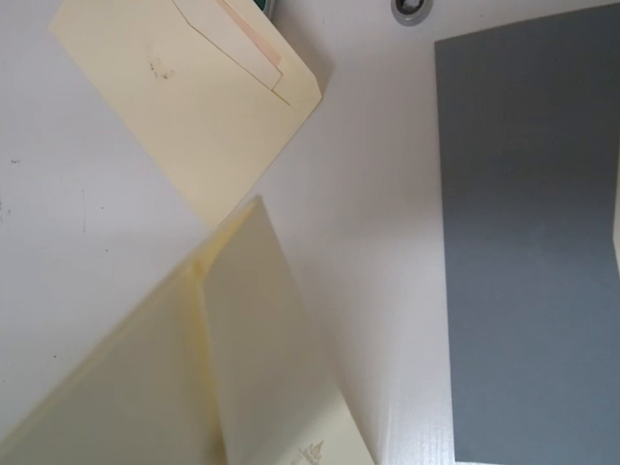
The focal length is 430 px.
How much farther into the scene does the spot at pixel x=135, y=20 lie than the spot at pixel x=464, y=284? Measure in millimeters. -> 106 millimeters
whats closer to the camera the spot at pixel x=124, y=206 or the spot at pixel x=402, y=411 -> the spot at pixel x=402, y=411
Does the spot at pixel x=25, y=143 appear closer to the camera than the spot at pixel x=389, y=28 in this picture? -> nope
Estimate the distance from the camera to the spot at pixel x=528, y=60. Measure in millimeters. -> 235 millimeters
